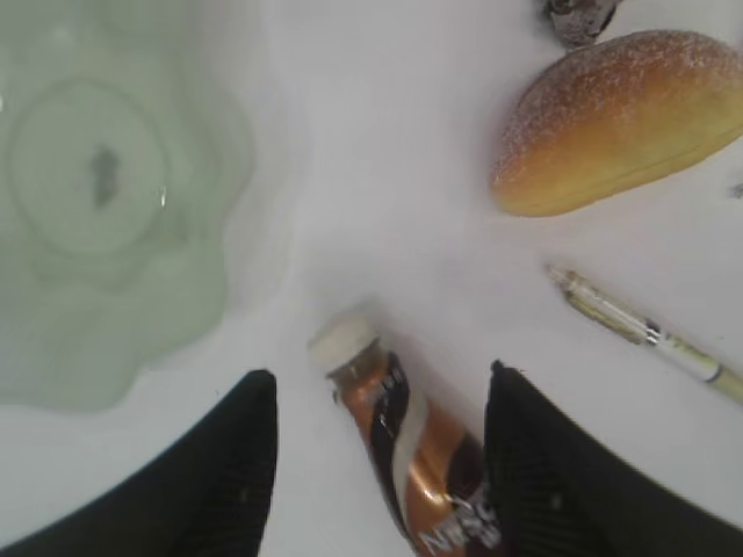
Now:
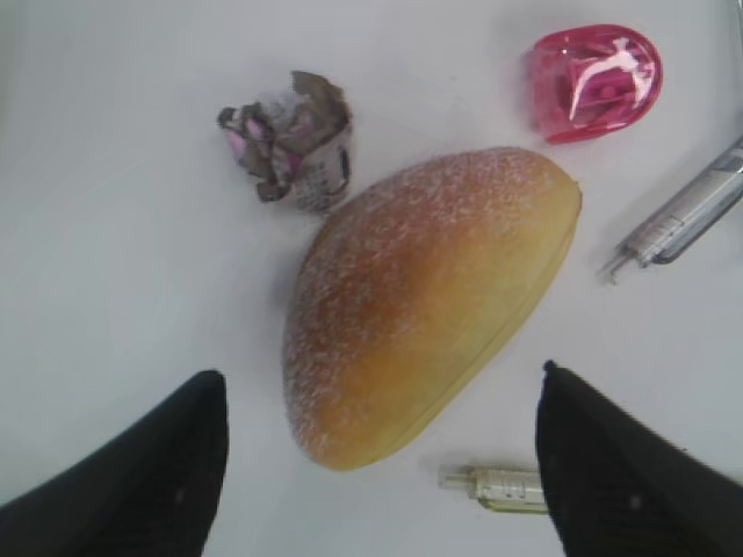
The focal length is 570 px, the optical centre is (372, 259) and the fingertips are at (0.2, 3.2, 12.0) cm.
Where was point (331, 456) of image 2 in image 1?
[516, 186]
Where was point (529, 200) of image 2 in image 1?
[739, 83]
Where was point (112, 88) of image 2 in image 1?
out of view
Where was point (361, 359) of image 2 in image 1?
[586, 122]
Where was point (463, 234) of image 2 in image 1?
[692, 77]
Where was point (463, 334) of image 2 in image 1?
[652, 143]
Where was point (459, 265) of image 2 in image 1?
[678, 94]
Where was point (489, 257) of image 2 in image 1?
[698, 101]
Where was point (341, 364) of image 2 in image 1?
[571, 120]
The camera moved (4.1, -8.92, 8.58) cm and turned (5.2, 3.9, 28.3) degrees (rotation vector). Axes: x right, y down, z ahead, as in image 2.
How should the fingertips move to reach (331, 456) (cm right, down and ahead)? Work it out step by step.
In image 1: (516, 186)
Lens distortion: small
Corrected for the turn = (516, 186) rotated by (-5.2, -3.9, -28.3) degrees = (437, 188)
Shift in y = 188 − 456 = -268 px
Pixels from centre = 188 − 259 = -71 px
Depth = (focal length × move down − pixels from centre × move ahead) ÷ shift = (570 × (-8.92) − (-71) × 8.58) ÷ (-268) = (-5084.4 − (-609.18)) ÷ (-268) = -4475.22 ÷ (-268) = 16.7 cm
Right of the camera = (x − centre x) × depth ÷ focal length = (331 − 372) × 16.7 ÷ 570 = -1.2 cm
Down from the camera = (y − centre y) × depth ÷ focal length = (456 − 259) × 16.7 ÷ 570 = 5.8 cm
Offset = (right, down, depth) − fingertips = (-1.2, 5.8, 16.7) − (0.2, 3.2, 12.0) = (-1.4, 2.6, 4.7) cm
Between the fingers? no
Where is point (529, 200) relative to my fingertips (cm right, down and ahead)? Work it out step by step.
In image 1: (739, 83)
Lens distortion: small
Corrected for the turn = (739, 83) rotated by (-5.2, -3.9, -28.3) degrees = (572, 9)
Shift in y = 9 − 200 = -191 px
Pixels from centre = 9 − 259 = -250 px
Depth = (focal length × move down − pixels from centre × move ahead) ÷ shift = (570 × (-8.92) − (-250) × 8.58) ÷ (-191) = (-5084.4 − (-2145)) ÷ (-191) = -2939.4 ÷ (-191) = 15.4 cm
Right of the camera = (x − centre x) × depth ÷ focal length = (529 − 372) × 15.4 ÷ 570 = 4.2 cm
Down from the camera = (y − centre y) × depth ÷ focal length = (200 − 259) × 15.4 ÷ 570 = -1.6 cm
Offset = (right, down, depth) − fingertips = (4.2, -1.6, 15.4) − (0.2, 3.2, 12.0) = (4.0, -4.8, 3.4) cm
Between the fingers? no
